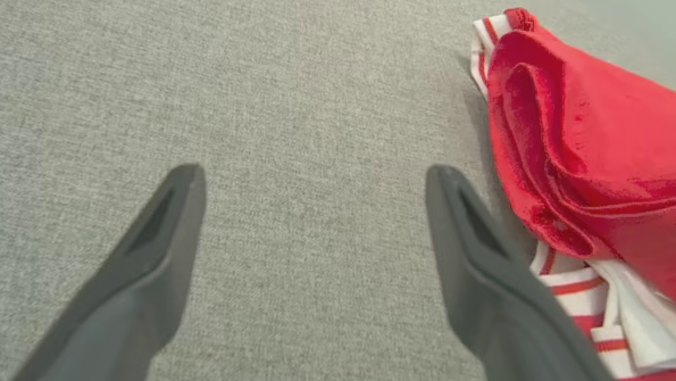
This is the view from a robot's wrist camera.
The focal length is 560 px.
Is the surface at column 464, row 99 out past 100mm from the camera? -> Yes.
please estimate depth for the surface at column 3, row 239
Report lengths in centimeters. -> About 15.9cm.
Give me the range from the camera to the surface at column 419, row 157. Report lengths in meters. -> Depth: 0.247m.
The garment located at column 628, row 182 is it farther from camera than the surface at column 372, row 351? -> Yes.
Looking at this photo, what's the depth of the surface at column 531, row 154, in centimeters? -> About 24.0cm.
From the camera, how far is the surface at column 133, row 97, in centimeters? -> It's roughly 20.6cm from the lens.
